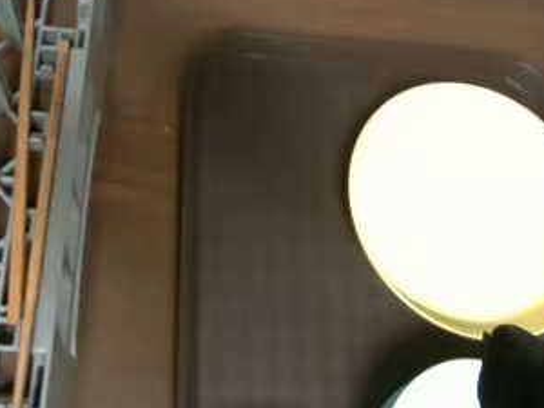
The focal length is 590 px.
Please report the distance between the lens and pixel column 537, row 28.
It's roughly 52.6 cm from the lens.
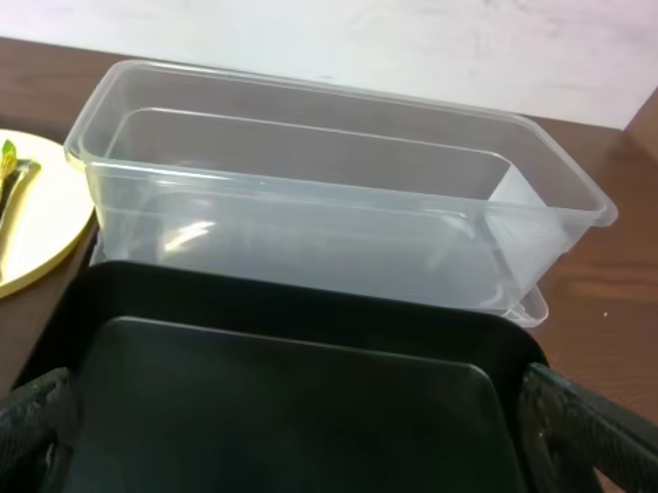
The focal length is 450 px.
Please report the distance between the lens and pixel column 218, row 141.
It's roughly 34.1 cm from the lens.
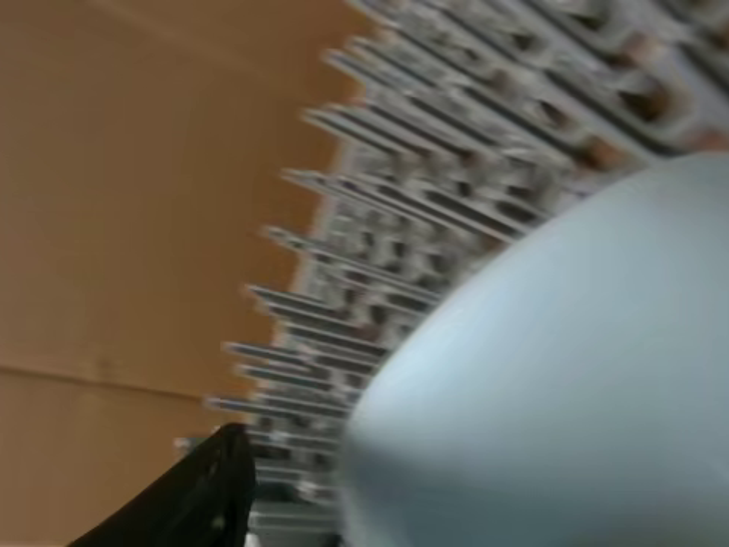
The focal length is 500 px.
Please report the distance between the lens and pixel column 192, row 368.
It's roughly 60.1 cm from the lens.
